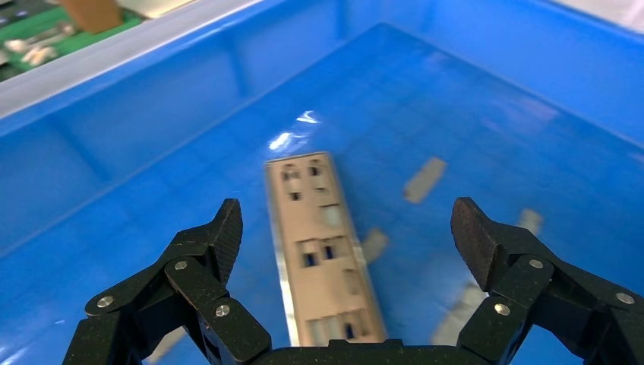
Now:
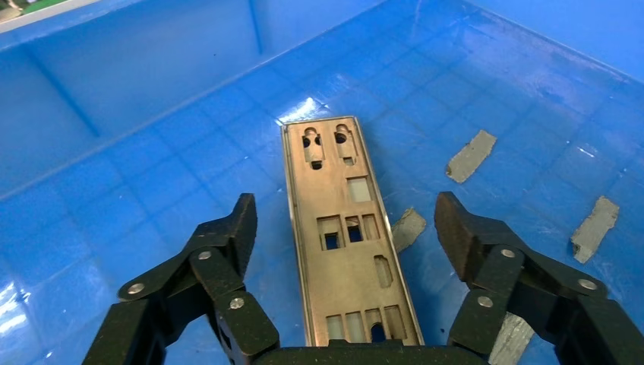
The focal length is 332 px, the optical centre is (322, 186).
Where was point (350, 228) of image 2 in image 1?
[324, 248]
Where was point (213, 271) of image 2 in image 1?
on the gripper
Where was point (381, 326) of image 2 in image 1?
[351, 326]
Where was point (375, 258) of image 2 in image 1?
[345, 271]
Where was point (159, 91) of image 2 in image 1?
[156, 138]
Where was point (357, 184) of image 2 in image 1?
[330, 210]
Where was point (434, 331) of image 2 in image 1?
[397, 329]
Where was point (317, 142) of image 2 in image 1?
[295, 176]
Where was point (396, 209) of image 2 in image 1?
[363, 229]
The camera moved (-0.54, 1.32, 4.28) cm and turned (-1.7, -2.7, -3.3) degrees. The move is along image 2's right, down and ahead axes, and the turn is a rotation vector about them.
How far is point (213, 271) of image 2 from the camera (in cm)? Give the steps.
Match in image 1: it moves with the camera, so can't triangulate
Depth: about 10.4 cm
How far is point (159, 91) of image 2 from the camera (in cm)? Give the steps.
Match in image 1: (156, 138)
Lens distortion: small
With the camera's turn undone = (156, 138) rotated by (1.7, 2.7, 3.3) degrees = (178, 120)
Parallax in y = 120 - 91 = 29 px
Pixels from centre = 120 - 186 = -66 px
Depth = (focal length * move down - pixels from centre * move ahead) / parallax = (332 * 1.32 - (-66) * 4.28) / 29 = (438.24 - (-282.48)) / 29 = 720.72 / 29 = 24.9 cm
